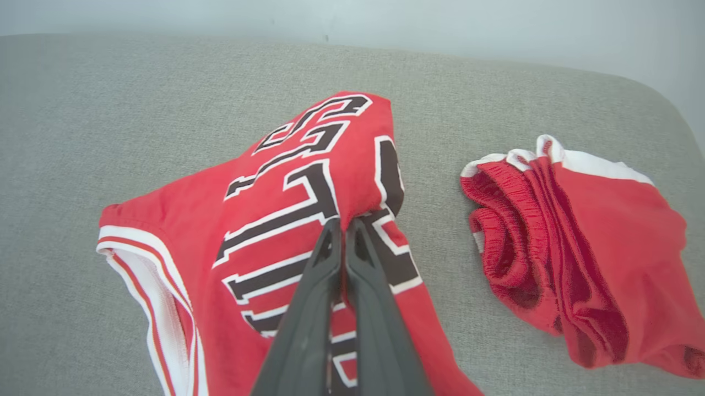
1. Need depth of the red jersey at <181, 220> from the camera. Give it in cm. Round it.
About 17 cm.
2. Need depth of the spot at <585, 81> from the camera. Give it in cm. Round it.
About 31 cm.
3. Need depth of the spot at <77, 16> from the camera. Give it in cm. Round it.
About 48 cm.
4. Need depth of the spot at <66, 295> from the camera. Give it in cm. Round it.
About 21 cm.
5. Need depth of the spot at <79, 120> from the camera. Give it in cm. Round it.
About 27 cm.
6. Need depth of the spot at <456, 301> from the camera. Give it in cm. Round it.
About 20 cm.
7. how far the spot at <79, 120> from the spot at <585, 81>
Give it in cm. Round it.
About 56 cm.
8. Please report the distance between the lens and the spot at <451, 39>. Give it in cm. Round it.
About 42 cm.
